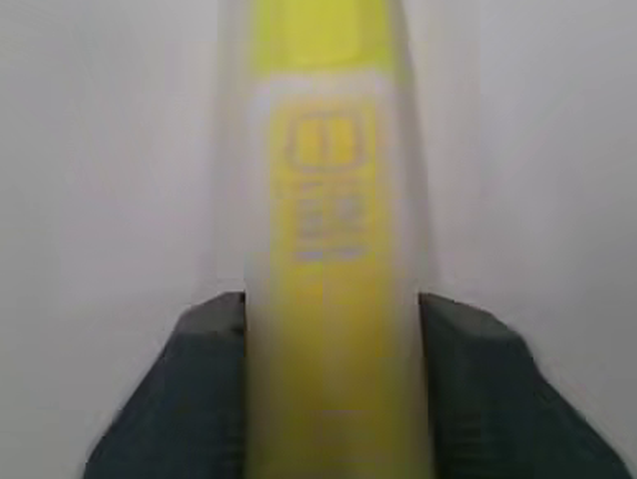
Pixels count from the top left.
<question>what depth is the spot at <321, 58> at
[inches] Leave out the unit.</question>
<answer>4.2</answer>
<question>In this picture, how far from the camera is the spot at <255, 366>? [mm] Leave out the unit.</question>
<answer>83</answer>
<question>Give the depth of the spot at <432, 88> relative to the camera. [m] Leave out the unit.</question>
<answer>0.132</answer>
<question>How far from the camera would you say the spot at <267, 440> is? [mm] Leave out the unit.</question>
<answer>79</answer>
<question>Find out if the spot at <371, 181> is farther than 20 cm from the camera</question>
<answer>no</answer>
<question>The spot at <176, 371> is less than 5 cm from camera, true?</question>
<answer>no</answer>
